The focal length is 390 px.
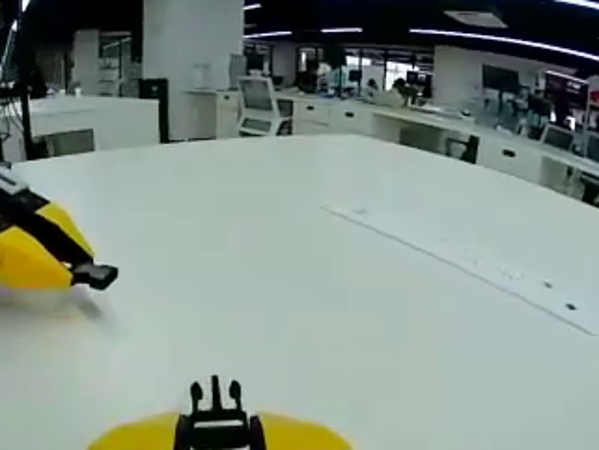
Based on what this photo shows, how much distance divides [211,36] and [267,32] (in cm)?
148.9

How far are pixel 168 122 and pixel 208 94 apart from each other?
681mm

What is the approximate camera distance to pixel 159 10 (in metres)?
4.274

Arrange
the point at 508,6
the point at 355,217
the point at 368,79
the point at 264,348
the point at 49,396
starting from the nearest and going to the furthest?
the point at 49,396 < the point at 264,348 < the point at 355,217 < the point at 508,6 < the point at 368,79

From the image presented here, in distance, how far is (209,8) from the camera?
433.1 centimetres

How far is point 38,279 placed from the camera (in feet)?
0.581

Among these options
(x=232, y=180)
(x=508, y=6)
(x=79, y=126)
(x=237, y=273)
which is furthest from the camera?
(x=508, y=6)

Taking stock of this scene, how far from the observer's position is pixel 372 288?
0.261m

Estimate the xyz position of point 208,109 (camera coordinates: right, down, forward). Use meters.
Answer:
(-1.042, -1.384, 4.431)

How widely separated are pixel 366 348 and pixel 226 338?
7.5 centimetres

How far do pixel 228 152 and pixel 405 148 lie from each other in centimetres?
45.0

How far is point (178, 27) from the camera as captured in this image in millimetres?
4184

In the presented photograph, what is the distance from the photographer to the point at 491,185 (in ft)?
2.121

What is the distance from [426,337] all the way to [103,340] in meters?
0.179

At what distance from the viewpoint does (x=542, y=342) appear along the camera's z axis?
0.217 meters

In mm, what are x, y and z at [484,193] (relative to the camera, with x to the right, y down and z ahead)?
(297, -53, 577)

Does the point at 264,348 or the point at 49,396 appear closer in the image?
the point at 49,396

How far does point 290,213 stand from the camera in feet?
1.255

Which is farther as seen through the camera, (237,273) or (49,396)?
(237,273)

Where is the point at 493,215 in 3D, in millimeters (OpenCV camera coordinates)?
(250, -15, 460)

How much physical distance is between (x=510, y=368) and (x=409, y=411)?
7.8 centimetres

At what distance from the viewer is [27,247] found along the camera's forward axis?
0.573 ft

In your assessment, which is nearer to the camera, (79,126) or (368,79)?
(79,126)
